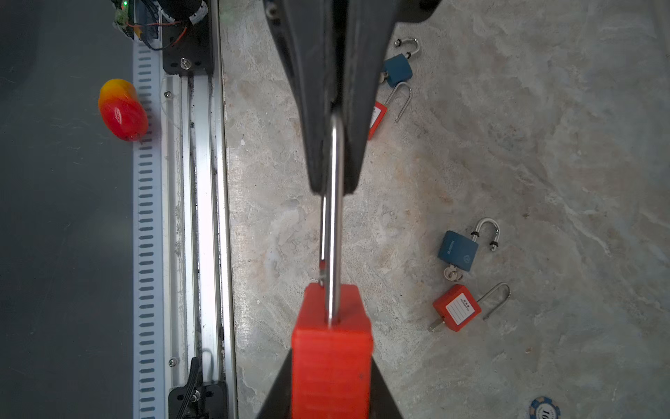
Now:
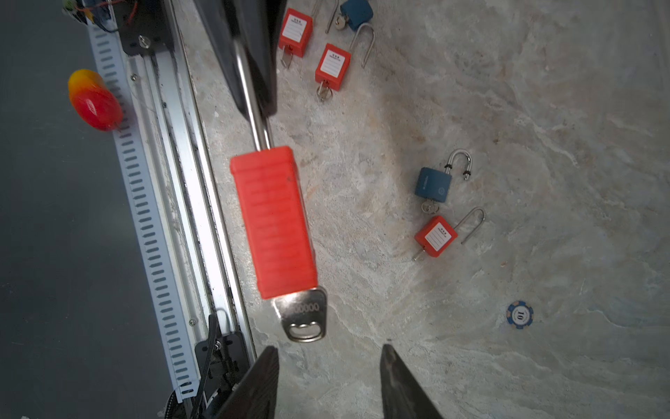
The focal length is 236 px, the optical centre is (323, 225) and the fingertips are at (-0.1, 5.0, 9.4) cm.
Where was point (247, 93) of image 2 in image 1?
[334, 173]
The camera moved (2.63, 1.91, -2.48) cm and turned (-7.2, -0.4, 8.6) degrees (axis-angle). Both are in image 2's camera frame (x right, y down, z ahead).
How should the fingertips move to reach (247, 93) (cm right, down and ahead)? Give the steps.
In image 1: (334, 173)
Lens distortion: small
Without the rotation = (334, 173) rotated by (7.2, 0.4, -8.6) degrees = (326, 140)
Parallax in x = 326 - 247 = 79 px
Pixels from centre = 326 - 323 = 3 px
Depth = (focal length * move right - pixels from centre * move ahead) / parallax = (236 * 2.63 - 3 * (-2.48)) / 79 = (620.68 - (-7.44)) / 79 = 628.12 / 79 = 8.0 cm
Right of the camera ≈ -2.6 cm
Down from the camera ≈ -4.2 cm
Offset = (right, down, depth) - fingertips = (-2.6, -4.2, 8.0) - (-0.1, 5.0, 9.4) = (-2.5, -9.2, -1.4) cm
Between the fingers? no
